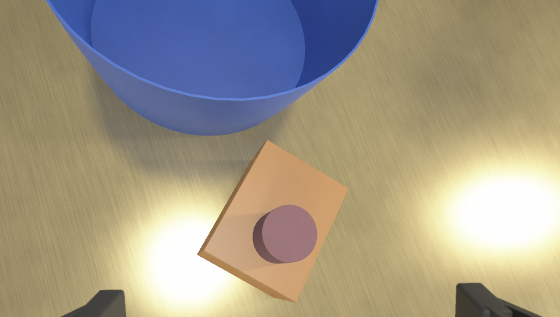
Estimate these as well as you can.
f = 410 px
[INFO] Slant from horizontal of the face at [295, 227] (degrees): 0 degrees
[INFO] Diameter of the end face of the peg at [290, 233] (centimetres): 3.1 cm
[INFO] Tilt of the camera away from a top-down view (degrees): 21 degrees
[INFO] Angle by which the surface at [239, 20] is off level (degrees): 0 degrees
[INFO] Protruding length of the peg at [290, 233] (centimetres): 2.6 cm
